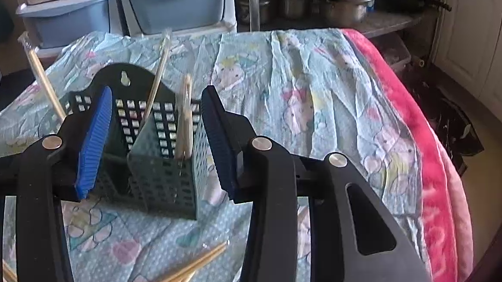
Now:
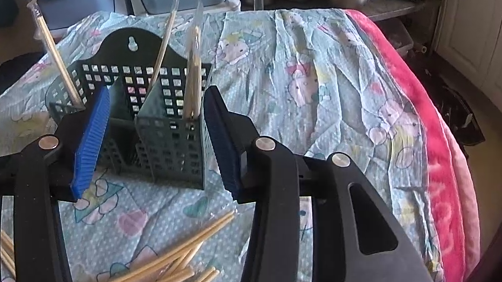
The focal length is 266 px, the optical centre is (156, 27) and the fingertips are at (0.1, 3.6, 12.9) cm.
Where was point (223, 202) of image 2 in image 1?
[215, 232]
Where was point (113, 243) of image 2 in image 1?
[107, 271]
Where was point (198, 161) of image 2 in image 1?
[190, 196]
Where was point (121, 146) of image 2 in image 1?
[114, 179]
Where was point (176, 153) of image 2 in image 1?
[169, 188]
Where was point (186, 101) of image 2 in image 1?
[178, 141]
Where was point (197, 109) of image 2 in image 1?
[189, 149]
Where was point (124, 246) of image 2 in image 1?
[118, 274]
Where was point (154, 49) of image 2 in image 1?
[147, 85]
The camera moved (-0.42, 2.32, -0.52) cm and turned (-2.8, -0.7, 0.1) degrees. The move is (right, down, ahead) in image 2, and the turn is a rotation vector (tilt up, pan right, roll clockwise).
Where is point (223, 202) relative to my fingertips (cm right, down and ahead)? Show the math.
In image 1: (215, 232)
Lens distortion: too large to triangulate
Estimated depth ≈ 22.7 cm
Right of the camera ≈ 7.0 cm
Down from the camera ≈ 18.2 cm
Offset = (right, down, depth) - fingertips = (7.0, 18.2, 22.7) - (0.1, 3.6, 12.9) = (6.9, 14.6, 9.8) cm
Between the fingers? no
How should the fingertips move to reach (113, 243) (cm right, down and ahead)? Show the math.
In image 1: (107, 271)
Lens distortion: too large to triangulate
Estimated depth ≈ 19.8 cm
Right of the camera ≈ -4.3 cm
Down from the camera ≈ 21.7 cm
Offset = (right, down, depth) - fingertips = (-4.3, 21.7, 19.8) - (0.1, 3.6, 12.9) = (-4.4, 18.1, 6.9) cm
Between the fingers? no
